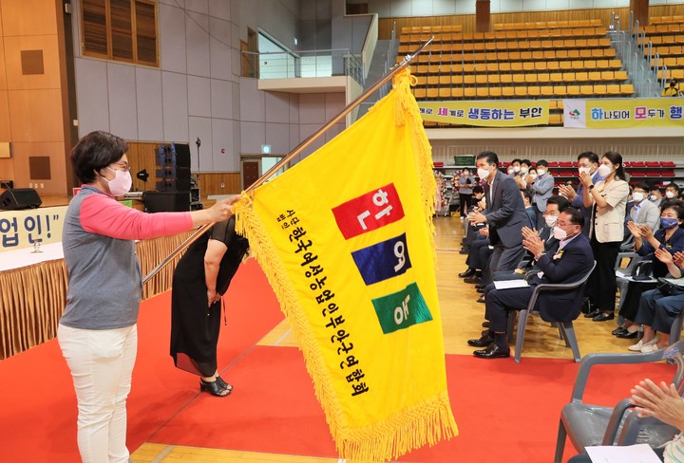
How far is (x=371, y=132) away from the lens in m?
2.29

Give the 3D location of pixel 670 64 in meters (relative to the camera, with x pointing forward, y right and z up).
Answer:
(14.88, 9.25, 4.72)

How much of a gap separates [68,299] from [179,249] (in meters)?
0.68

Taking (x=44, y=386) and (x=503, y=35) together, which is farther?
(x=503, y=35)

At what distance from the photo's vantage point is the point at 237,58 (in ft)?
48.7

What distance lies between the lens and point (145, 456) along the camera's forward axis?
2734 millimetres

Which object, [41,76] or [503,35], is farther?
[503,35]

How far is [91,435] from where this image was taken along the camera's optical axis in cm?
217

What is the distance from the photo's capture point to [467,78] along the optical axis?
1527cm

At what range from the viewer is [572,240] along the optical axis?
4.02 metres

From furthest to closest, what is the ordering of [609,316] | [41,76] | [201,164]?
[201,164], [41,76], [609,316]

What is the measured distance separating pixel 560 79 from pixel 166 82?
10.7 metres

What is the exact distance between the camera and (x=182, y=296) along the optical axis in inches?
131

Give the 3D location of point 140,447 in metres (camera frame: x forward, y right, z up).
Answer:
(2.83, -1.08, -1.16)

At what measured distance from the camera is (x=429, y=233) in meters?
2.28

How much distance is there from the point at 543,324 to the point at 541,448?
2.53 metres

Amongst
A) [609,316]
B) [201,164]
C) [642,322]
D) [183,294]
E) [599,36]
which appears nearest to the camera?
[183,294]

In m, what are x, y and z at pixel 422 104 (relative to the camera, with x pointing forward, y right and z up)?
(13.44, 2.04, 3.23)

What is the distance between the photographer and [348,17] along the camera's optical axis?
1872 centimetres

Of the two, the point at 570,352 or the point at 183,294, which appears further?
the point at 570,352

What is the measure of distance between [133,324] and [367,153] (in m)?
1.24

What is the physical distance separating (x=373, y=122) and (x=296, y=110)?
14.5m

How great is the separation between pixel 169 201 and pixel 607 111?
1055cm
